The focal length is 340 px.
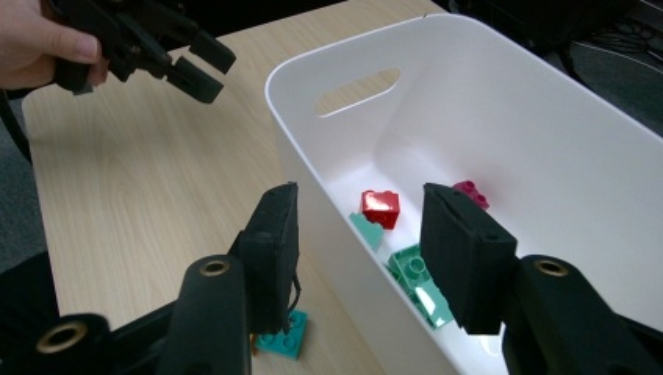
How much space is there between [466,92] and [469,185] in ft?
0.268

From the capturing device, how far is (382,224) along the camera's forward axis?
30.2 cm

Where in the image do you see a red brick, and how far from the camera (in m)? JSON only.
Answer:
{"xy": [380, 210], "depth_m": 0.288}

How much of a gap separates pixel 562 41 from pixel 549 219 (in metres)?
1.674

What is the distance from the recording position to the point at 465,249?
7.4 centimetres

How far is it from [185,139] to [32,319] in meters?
0.226

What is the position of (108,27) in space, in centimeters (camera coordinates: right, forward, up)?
(-15.5, 23.5, 11.1)

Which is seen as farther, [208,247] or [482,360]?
[208,247]

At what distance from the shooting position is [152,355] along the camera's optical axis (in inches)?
2.38

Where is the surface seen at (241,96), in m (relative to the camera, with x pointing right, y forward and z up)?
(-0.109, 0.416, 0.111)

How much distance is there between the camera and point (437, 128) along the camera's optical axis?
331 mm

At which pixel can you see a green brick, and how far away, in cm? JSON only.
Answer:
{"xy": [422, 288], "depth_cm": 26.0}

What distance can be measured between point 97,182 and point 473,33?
1.208 feet

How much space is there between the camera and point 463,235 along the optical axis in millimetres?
75

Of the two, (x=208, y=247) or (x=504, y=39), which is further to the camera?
(x=208, y=247)

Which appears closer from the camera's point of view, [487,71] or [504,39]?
[504,39]

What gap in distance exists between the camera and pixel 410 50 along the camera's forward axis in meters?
0.273

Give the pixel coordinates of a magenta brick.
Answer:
[473,192]

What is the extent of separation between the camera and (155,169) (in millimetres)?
348

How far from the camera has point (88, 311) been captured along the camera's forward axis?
267 mm
